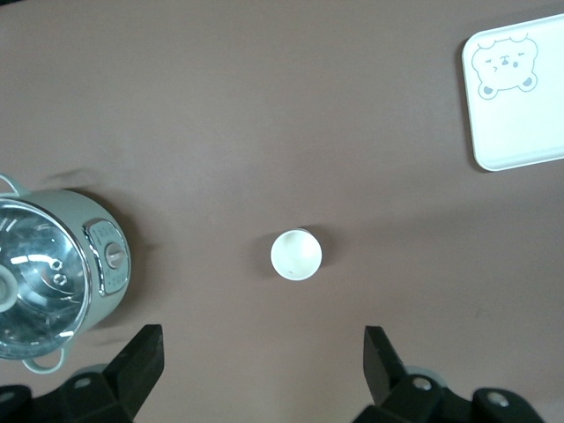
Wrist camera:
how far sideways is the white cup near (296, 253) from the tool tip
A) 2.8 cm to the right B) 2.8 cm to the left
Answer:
A) 2.8 cm to the right
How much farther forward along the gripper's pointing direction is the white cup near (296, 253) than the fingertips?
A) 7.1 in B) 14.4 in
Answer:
B) 14.4 in
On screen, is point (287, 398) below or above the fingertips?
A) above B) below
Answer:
B) below
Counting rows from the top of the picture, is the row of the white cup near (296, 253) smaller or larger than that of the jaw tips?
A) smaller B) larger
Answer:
A) smaller
